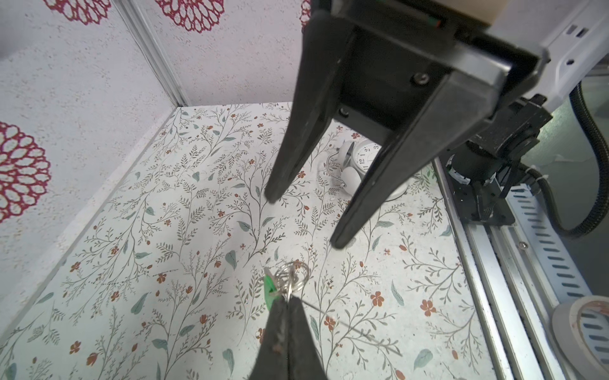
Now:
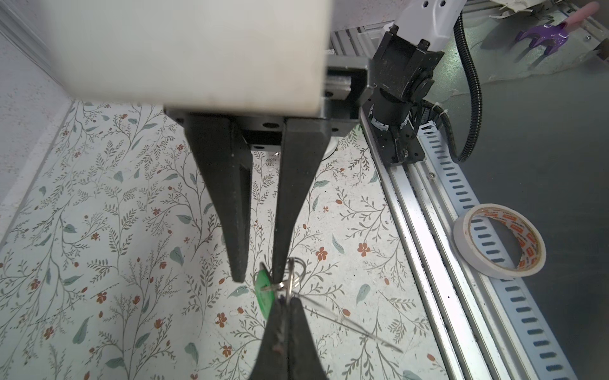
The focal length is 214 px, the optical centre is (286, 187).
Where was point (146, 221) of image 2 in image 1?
[211, 220]
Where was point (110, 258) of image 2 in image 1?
[176, 245]
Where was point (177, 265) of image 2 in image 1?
[230, 268]
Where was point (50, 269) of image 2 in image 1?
[128, 241]
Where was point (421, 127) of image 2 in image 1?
[511, 189]
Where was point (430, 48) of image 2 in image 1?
[545, 105]
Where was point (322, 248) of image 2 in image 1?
[378, 292]
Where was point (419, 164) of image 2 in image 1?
[506, 229]
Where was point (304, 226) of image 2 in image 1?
[361, 264]
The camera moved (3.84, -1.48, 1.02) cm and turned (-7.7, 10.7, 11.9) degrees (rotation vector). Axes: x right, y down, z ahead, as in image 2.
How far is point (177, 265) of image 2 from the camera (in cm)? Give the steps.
In image 1: (230, 268)
Lens distortion: small
With the camera's turn undone = (230, 268) rotated by (7.7, -10.7, -11.9) degrees = (204, 254)
Parallax in x = 204 - 177 = 27 px
Pixels from centre = 204 - 286 = -82 px
Depth = (focal length * move right - pixels from centre * move ahead) / parallax = (214 * 3.84 - (-82) * 1.02) / 27 = (821.76 - (-83.64)) / 27 = 905.4 / 27 = 33.5 cm
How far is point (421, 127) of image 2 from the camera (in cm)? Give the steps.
In image 1: (511, 189)
Lens distortion: small
With the camera's turn undone = (511, 189) rotated by (7.7, -10.7, -11.9) degrees = (437, 125)
Parallax in x = 437 - 421 = 16 px
Pixels from centre = 437 - 286 = 151 px
Depth = (focal length * move right - pixels from centre * move ahead) / parallax = (214 * 3.84 - 151 * 1.02) / 16 = (821.76 - 154.02) / 16 = 667.74 / 16 = 41.7 cm
